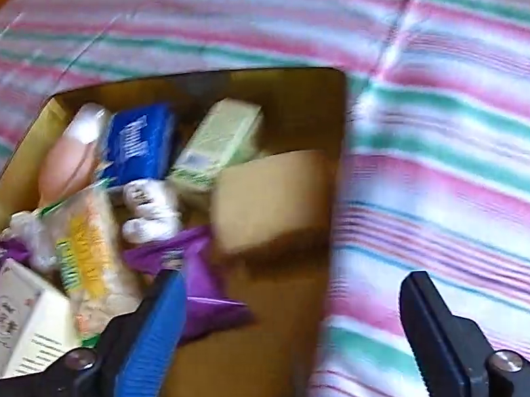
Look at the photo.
Let's figure out how wide the small yellow sponge at (270, 204) is. (Unit: cm) 6.6 cm.
Between the small yellow sponge at (270, 204) and the purple packet at (210, 311), how far is it (cm)? 6.5 cm.
Please report the distance between the lens and the small yellow sponge at (270, 204). (Unit: cm) 22.2 cm.
